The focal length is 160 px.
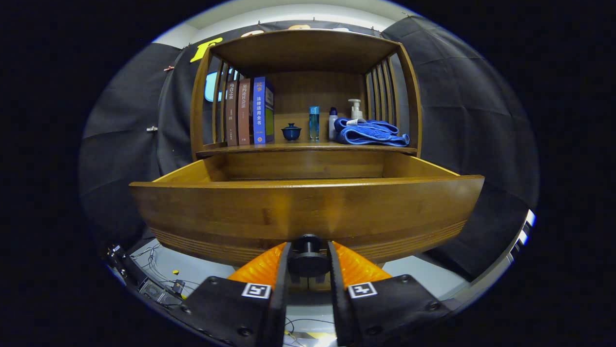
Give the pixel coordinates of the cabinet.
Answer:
[307, 51]

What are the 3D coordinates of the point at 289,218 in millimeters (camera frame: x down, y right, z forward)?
(47, -17, 138)

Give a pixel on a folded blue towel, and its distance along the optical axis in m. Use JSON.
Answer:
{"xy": [371, 133], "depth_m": 0.382}

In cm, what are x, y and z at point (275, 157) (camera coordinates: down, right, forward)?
(-4.5, -7.8, 37.6)

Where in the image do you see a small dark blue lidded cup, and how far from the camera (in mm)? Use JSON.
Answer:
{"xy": [291, 132], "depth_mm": 561}

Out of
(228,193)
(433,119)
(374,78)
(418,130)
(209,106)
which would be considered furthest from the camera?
(209,106)

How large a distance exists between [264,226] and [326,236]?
0.06m

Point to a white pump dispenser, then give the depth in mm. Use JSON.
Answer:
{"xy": [355, 109], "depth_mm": 580}

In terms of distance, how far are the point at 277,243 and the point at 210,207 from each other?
79 millimetres

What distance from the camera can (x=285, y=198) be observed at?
5.20 inches

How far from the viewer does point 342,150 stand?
0.35m

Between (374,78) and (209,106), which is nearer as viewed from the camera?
(374,78)

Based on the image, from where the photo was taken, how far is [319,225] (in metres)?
0.14

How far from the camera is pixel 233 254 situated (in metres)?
0.15

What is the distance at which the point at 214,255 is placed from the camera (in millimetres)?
150

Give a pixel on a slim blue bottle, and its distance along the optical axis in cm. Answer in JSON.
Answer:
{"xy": [314, 123], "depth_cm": 58.6}

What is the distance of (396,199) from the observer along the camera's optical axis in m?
0.14

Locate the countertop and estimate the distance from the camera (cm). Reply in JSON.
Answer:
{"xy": [307, 147], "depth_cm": 33.5}

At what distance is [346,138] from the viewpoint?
1.248 ft

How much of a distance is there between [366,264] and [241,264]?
0.486 ft

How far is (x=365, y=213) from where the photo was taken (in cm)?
13.8

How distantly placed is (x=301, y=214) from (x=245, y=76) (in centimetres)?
72.2

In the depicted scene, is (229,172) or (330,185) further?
(229,172)
